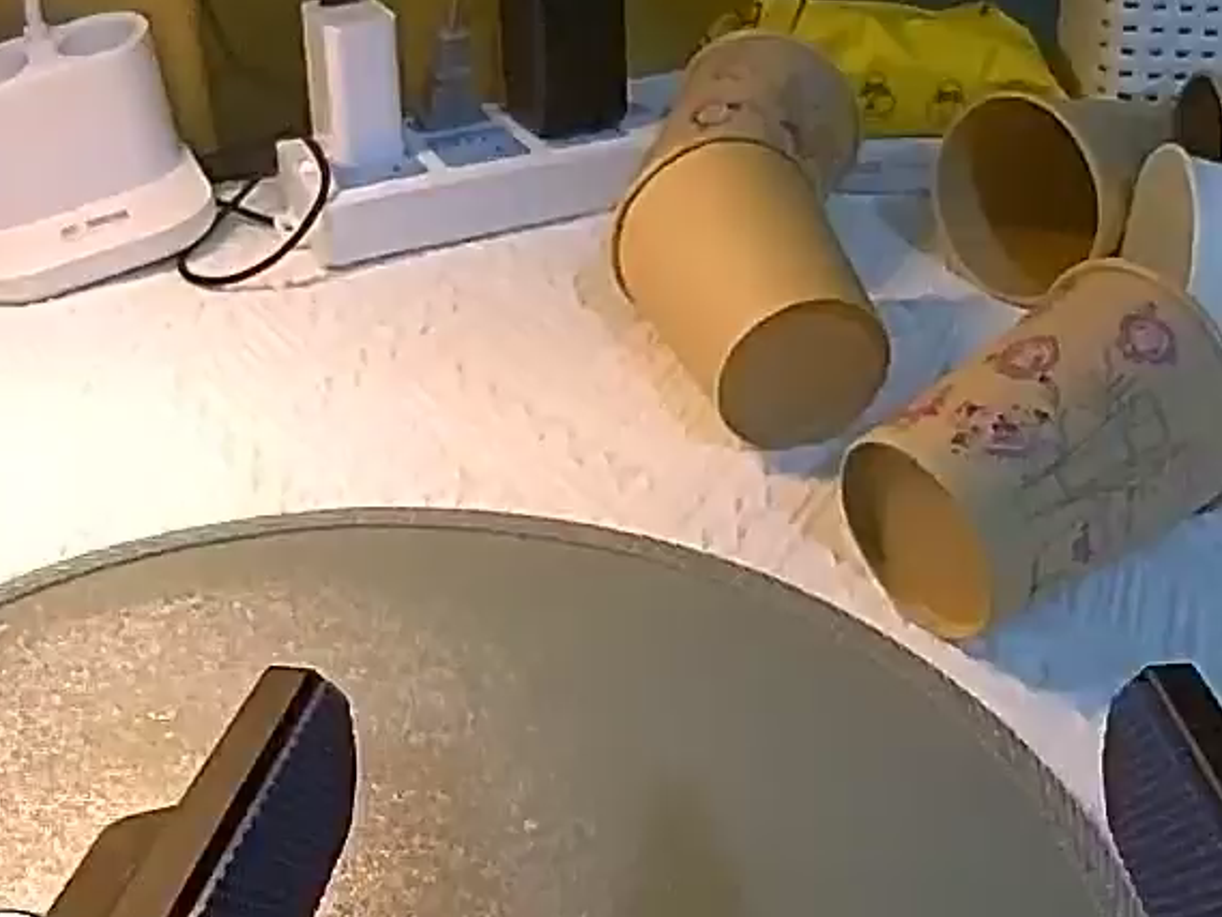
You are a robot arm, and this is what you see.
Operator: Suppose the image is mirrored across its horizontal midline. Is the white basket located at (x=1145, y=16) then right or left of centre?
1) right
2) left
Robot: 1) right
Operator: To have a horizontal scan of the image reach the desk lamp located at (x=82, y=181) only after the cartoon-printed cup located at (x=1096, y=424), should it begin at the right or left edge?
1) left
2) right
Robot: 2) right
Operator: If every pixel's x is replaced by the image width minus x, which side of the desk lamp located at (x=82, y=181) does the cartoon-printed cup located at (x=1096, y=424) land on, right or left?
1) right
2) left
Robot: 2) left
Operator: In standard image coordinates, is the x value of the white basket located at (x=1145, y=16) less than half the image width?
1) no
2) yes
Robot: 1) no
